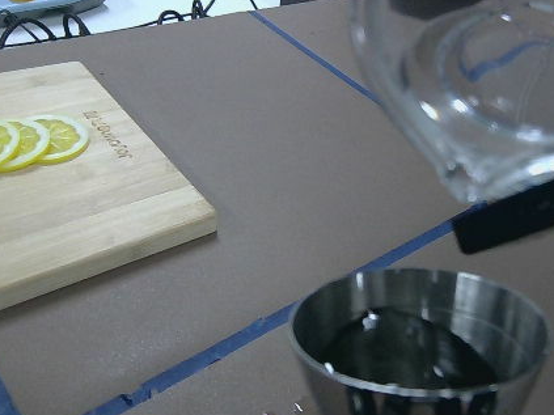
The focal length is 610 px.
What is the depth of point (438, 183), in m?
0.517
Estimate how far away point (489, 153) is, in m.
0.092
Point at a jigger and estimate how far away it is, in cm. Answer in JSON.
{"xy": [421, 360], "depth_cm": 13.6}
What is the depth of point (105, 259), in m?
0.372
